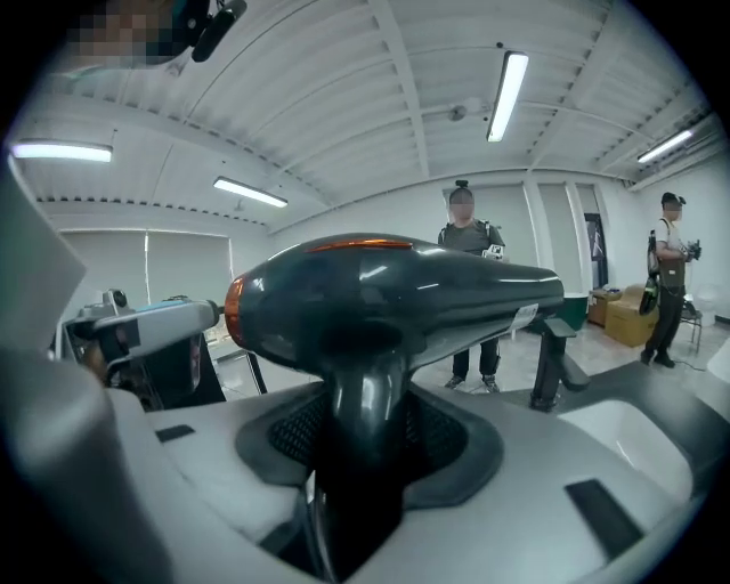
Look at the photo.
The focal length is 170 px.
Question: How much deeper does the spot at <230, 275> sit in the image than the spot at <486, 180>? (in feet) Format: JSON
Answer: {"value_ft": 2.8}

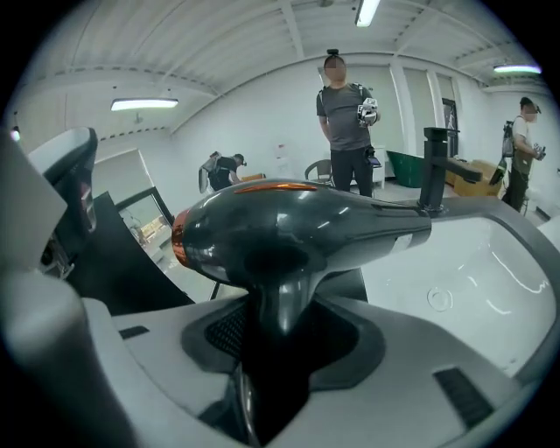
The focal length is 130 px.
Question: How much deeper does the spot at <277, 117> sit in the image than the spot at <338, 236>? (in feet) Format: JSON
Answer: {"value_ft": 7.1}

